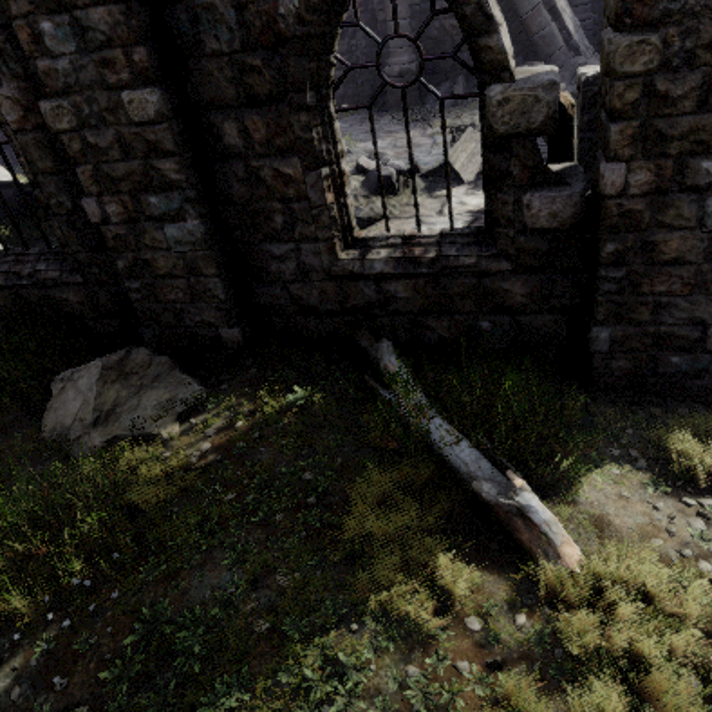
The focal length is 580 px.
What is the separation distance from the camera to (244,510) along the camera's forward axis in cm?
514

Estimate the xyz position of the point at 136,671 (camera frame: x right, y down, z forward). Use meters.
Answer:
(-1.53, 2.23, 4.10)

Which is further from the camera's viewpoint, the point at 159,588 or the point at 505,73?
the point at 505,73

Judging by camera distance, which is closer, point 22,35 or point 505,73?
point 505,73

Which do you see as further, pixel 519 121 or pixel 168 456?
pixel 168 456

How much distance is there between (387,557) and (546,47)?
16982 mm

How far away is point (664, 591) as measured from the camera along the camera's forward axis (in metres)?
3.73

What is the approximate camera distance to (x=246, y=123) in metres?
5.92

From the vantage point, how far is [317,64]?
18.5 feet

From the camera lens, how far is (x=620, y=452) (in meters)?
5.35

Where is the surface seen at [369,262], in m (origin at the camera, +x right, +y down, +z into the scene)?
(0.17, -1.04, 6.52)

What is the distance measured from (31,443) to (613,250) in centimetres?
650

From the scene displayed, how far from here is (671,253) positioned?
17.3 ft

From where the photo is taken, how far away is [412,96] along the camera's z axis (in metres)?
18.1

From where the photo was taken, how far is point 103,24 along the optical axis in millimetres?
5409

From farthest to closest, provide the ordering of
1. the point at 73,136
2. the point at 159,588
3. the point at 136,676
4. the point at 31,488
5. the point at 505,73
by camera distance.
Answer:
the point at 73,136 > the point at 31,488 > the point at 505,73 > the point at 159,588 > the point at 136,676

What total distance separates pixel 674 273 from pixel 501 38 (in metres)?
2.66

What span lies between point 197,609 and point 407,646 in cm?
161

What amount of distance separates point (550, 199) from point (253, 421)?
3.69 meters

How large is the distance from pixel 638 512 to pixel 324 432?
9.76 ft

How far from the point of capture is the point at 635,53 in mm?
4475

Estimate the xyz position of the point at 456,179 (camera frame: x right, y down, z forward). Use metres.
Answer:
(2.06, -3.55, 11.71)

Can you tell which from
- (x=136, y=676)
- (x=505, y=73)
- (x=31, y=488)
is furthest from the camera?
(x=31, y=488)
